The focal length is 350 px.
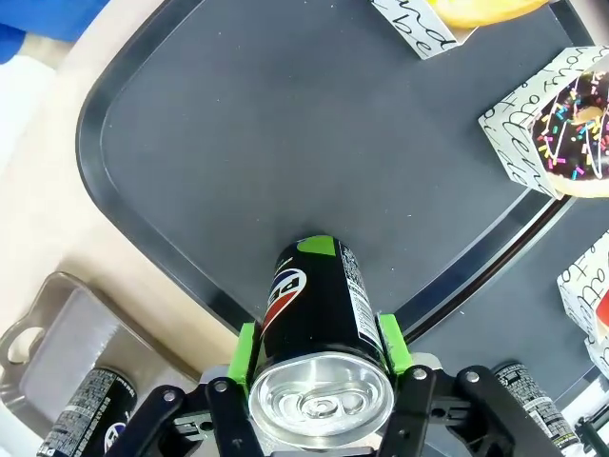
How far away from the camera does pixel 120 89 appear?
0.596 ft

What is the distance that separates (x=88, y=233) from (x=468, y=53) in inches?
11.14

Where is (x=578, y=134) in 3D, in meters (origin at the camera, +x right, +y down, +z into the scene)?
(0.139, -0.050, 0.131)

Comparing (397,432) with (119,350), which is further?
(119,350)

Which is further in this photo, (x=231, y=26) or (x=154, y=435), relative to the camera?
(x=231, y=26)

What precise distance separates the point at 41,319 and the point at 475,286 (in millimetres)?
354

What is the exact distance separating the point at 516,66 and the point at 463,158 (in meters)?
0.08

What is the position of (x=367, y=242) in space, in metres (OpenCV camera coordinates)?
(0.041, 0.006, 0.220)

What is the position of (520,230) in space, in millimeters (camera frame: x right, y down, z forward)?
(158, -2, 220)

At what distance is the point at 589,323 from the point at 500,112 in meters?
0.19

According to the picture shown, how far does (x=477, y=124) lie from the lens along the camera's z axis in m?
0.19

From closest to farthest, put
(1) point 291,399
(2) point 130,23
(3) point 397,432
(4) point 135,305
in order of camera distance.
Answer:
(3) point 397,432 < (1) point 291,399 < (2) point 130,23 < (4) point 135,305

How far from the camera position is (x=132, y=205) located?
8.18 inches

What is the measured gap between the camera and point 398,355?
0.374 feet

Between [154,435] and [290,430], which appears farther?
[290,430]

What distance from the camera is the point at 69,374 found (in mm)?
261

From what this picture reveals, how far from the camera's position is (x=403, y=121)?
0.19 metres

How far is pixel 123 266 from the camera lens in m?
0.22

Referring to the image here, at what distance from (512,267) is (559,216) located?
0.06 metres

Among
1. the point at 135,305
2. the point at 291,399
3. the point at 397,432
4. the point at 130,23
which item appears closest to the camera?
the point at 397,432

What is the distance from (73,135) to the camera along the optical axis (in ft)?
0.63

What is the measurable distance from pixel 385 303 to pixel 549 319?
168 millimetres

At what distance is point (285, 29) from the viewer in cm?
17.4
